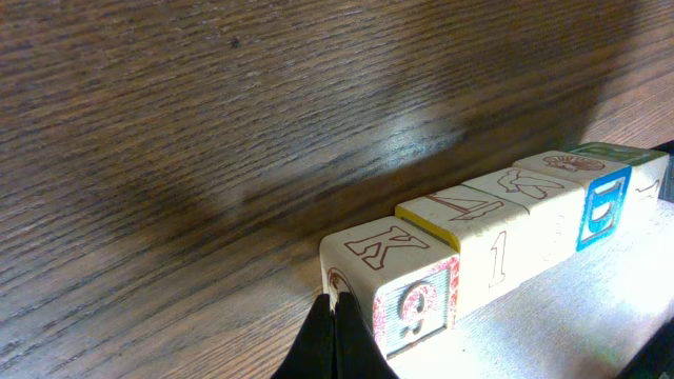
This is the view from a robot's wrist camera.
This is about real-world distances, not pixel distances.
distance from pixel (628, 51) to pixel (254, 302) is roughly 21.1 cm
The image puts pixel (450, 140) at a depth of 12.5 cm.
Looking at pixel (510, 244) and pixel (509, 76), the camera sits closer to pixel (510, 244).
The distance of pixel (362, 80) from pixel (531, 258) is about 8.1 cm.
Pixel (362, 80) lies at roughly 10.0 cm from the camera.
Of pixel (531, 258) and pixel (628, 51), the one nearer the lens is pixel (531, 258).
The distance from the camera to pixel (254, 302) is 10.3 cm.
